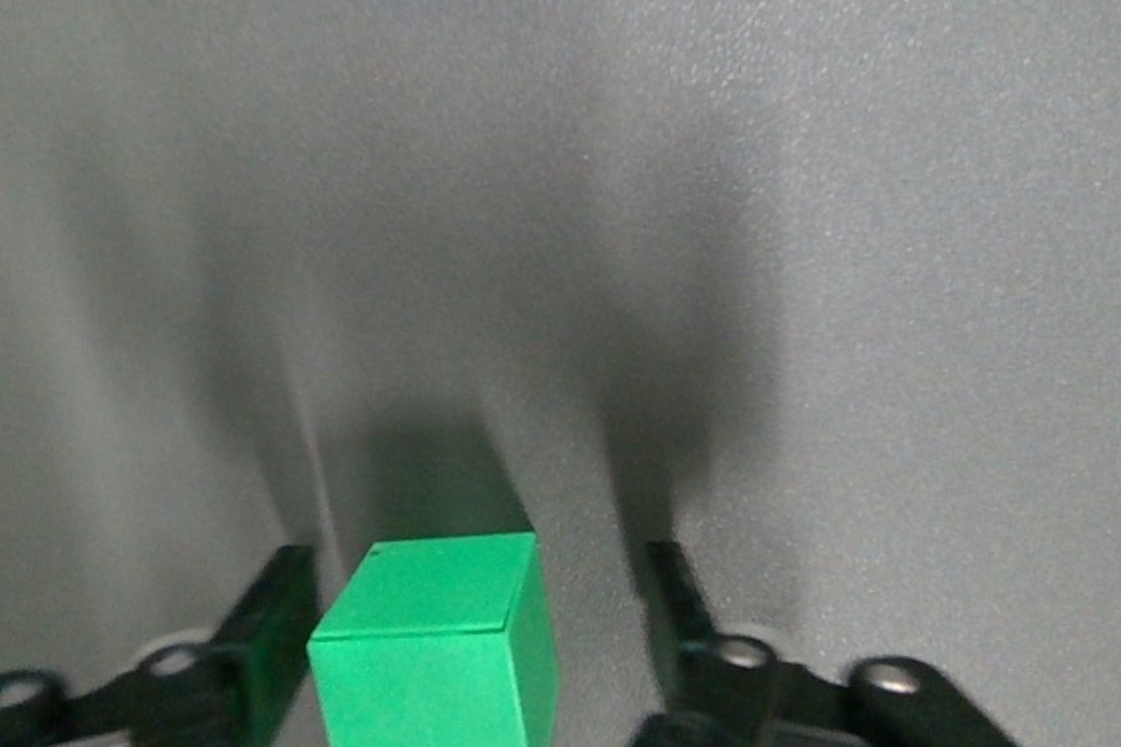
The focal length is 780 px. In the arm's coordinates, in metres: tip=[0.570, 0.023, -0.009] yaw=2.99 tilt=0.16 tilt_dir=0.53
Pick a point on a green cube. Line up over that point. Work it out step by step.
Green cube: pixel (433, 655)
Spot straight below the gripper: (482, 611)
Gap right in the image ≈ 0.001 m
Gap up in the image ≈ 0.018 m (measured in the arm's xy plane; from this camera angle, the point appears below the landing spot)
Image right, in the arm's axes = (cos(yaw), sin(yaw)) = (cos(2.99), sin(2.99)) = (-0.989, 0.151)
Image up, in the arm's axes = (-sin(yaw), cos(yaw)) = (-0.151, -0.989)
Move = gap right × image right + gap up × image up = 0.001 × (-0.989, 0.151) + 0.018 × (-0.151, -0.989) = (-0.004, -0.018) m
New position = tip + move = (0.570, 0.023) + (-0.004, -0.018) = (0.566, 0.005) m
Distance to move = √((-0.004)² + (-0.018)²) = 0.018 m
Lined up to begin with (within 0.02 m)? 0.018 < 0.02, so yes
